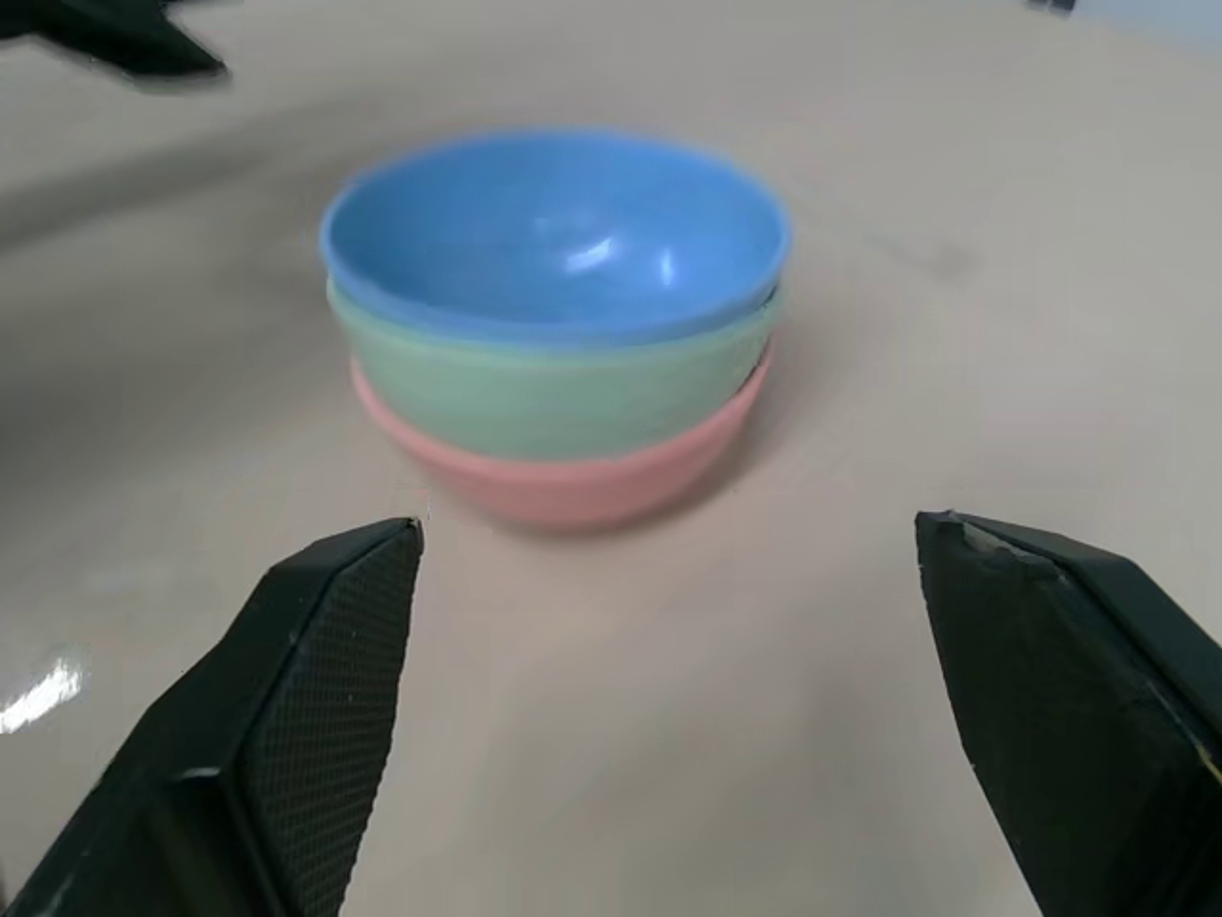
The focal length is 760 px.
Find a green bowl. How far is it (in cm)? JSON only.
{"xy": [493, 400], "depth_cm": 19.0}
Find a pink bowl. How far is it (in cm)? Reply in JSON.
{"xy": [600, 491], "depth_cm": 20.9}
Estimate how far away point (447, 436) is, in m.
0.205
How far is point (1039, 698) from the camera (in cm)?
7.2
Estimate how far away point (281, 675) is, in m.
0.062
